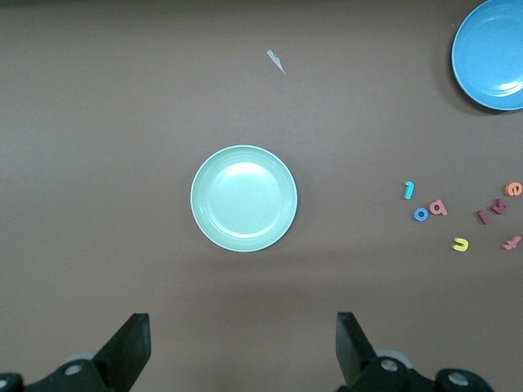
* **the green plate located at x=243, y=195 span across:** 19.8cm
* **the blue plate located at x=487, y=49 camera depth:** 56.5cm
